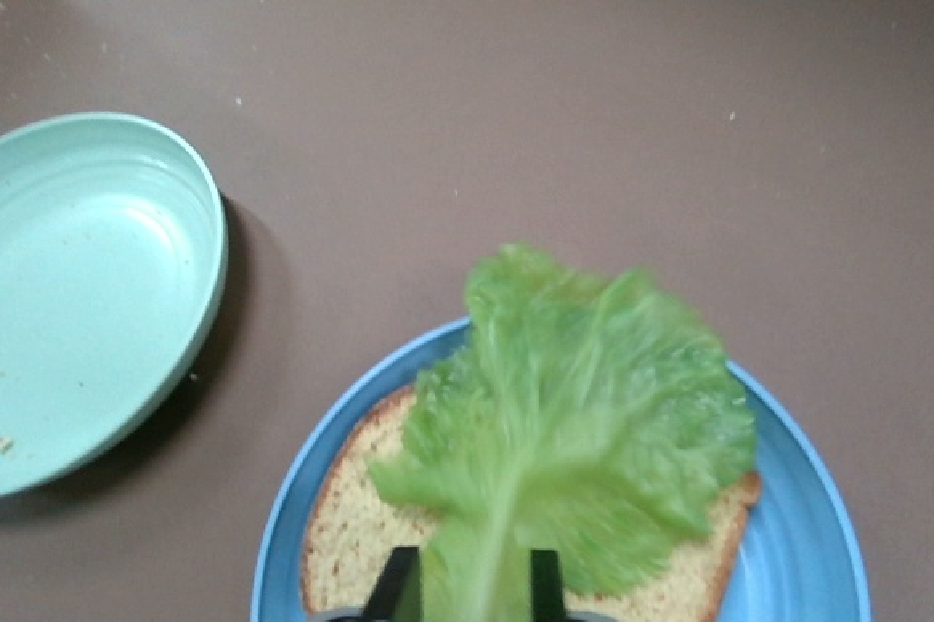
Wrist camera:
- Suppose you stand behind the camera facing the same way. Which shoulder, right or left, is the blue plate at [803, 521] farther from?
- left
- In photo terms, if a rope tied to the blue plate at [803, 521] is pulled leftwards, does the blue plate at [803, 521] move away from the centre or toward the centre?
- toward the centre
